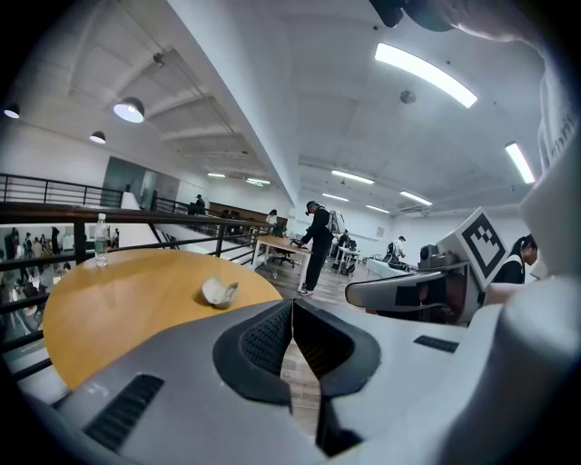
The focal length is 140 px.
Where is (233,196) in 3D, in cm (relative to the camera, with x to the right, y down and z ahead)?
(-277.8, -172.3, 612.7)

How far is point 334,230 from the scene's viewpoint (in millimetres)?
2268

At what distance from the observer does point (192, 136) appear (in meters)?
3.85

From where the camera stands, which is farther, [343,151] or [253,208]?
[253,208]

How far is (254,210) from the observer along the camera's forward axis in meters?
6.08

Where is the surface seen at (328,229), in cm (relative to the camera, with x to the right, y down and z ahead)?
(61.9, -5.8, 230.2)

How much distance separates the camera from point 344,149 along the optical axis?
3.66 m

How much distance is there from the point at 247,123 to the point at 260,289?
1.79 meters

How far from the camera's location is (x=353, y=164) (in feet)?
14.16

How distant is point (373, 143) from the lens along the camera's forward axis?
3012 mm

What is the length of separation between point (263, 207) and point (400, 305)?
20.537 ft

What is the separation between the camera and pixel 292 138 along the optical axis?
329.1 cm

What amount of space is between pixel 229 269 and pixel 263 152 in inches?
78.66

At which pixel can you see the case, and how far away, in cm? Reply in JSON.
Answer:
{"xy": [220, 291], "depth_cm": 52.8}

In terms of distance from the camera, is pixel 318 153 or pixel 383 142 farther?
pixel 318 153

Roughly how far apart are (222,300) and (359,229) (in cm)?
650.1

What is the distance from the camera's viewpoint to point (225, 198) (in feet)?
20.09

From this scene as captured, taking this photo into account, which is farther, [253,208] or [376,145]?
[253,208]
